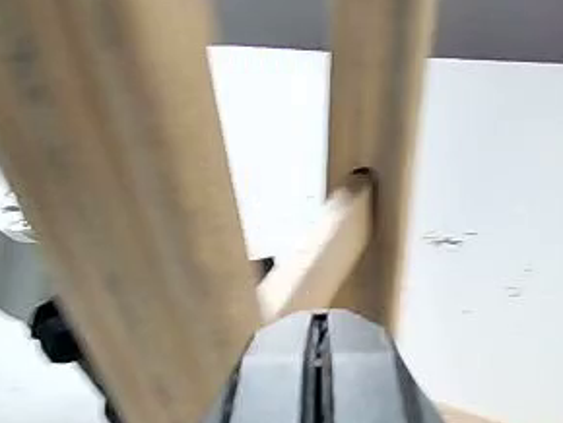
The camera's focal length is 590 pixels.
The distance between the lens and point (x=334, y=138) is 190mm.
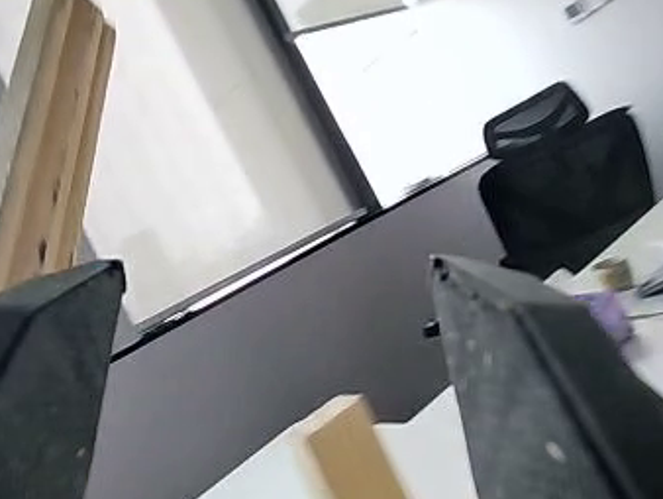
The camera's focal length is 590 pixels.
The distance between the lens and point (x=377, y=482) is 243mm.
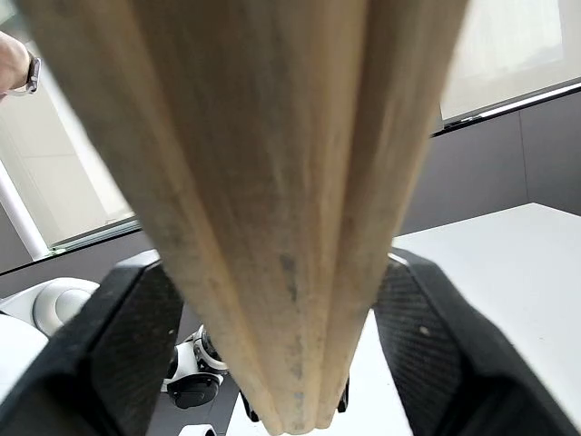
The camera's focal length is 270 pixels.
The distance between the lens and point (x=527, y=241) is 618mm.
